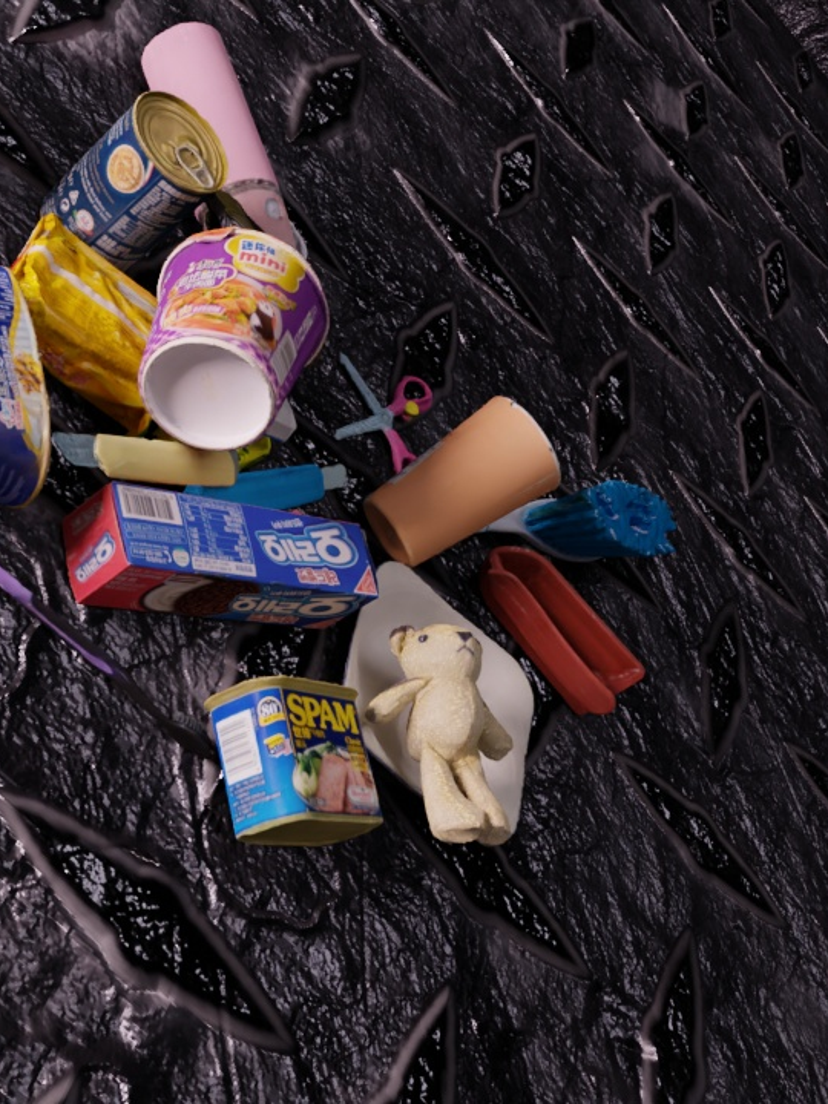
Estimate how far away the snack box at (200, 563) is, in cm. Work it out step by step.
Edges: (62, 541), (376, 575)
Real span: about 19.3 cm
Span in pixels = sqrt((376 - 62)^2 + (575 - 541)^2) = 316 px
Focal length: about 1410 px
Distance = focal length * real span / span in pixels = 1410 * 19.3 / 316 = 86.1 cm
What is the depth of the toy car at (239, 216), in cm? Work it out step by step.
Edges: (215, 194), (326, 338)
Real span: about 12.6 cm
Span in pixels = sqrt((326 - 215)^2 + (338 - 194)^2) = 182 px
Distance = focal length * real span / span in pixels = 1410 * 12.6 / 182 = 97.6 cm
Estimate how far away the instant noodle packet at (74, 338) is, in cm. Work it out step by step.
Edges: (45, 214), (140, 434)
Real span: about 15.1 cm
Span in pixels = sqrt((140 - 45)^2 + (434 - 214)^2) = 240 px
Distance = focal length * real span / span in pixels = 1410 * 15.1 / 240 = 88.7 cm
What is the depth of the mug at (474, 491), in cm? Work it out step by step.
Edges: (374, 533), (542, 429)
Real span: about 13.9 cm
Span in pixels = sqrt((542 - 374)^2 + (533 - 429)^2) = 198 px
Distance = focal length * real span / span in pixels = 1410 * 13.9 / 198 = 99.0 cm
